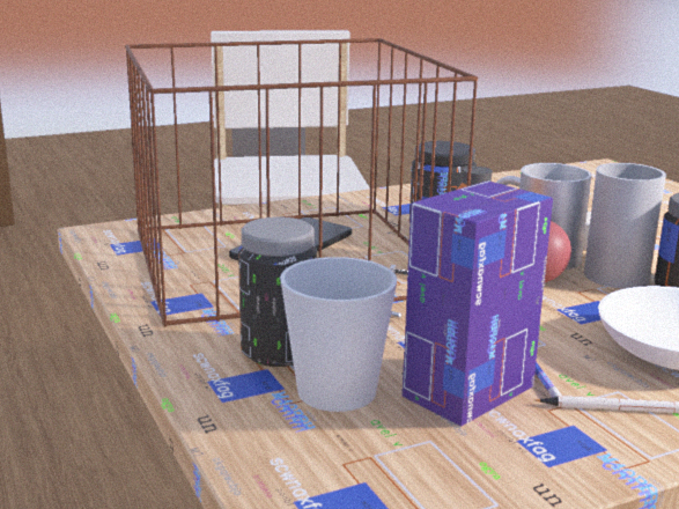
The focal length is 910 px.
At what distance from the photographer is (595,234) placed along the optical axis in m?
0.939

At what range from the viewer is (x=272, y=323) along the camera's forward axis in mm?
742

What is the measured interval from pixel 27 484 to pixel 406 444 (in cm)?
157.5

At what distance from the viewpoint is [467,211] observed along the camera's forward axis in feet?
2.119

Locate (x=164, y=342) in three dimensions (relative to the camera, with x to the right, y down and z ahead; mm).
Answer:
(-155, 78, 801)

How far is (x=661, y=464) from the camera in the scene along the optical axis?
0.638 m

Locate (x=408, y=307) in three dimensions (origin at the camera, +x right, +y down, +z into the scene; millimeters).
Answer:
(53, 40, 689)

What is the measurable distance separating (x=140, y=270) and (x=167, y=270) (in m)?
0.028

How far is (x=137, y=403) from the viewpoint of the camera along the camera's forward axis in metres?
2.333

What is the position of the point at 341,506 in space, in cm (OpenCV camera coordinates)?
(0.1, 16.2, 58.6)

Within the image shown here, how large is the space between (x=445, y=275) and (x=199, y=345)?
0.255 meters

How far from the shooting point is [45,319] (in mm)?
2794

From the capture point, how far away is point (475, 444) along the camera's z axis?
2.155ft

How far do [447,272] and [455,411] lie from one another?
0.108m

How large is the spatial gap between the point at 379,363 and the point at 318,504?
146 millimetres

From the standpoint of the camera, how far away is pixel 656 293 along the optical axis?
85.2 centimetres

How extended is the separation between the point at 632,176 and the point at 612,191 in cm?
6.4

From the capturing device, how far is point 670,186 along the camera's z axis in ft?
4.235
